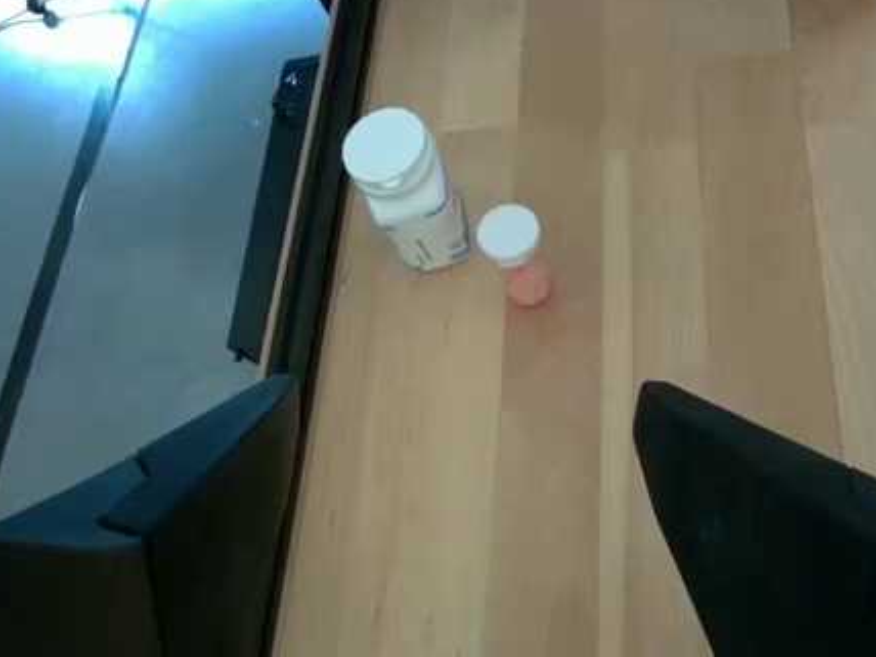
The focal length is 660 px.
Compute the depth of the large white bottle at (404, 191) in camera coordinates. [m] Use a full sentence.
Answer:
From the lens, the large white bottle at (404, 191) is about 0.29m away.
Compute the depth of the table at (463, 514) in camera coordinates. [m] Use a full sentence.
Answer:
From the lens, the table at (463, 514) is about 0.30m away.
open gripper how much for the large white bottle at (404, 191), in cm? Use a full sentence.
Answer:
Edge to edge, the large white bottle at (404, 191) spans 4cm.
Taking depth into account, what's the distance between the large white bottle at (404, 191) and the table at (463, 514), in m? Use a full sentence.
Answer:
Between the large white bottle at (404, 191) and the table at (463, 514), the distance is 0.15m.
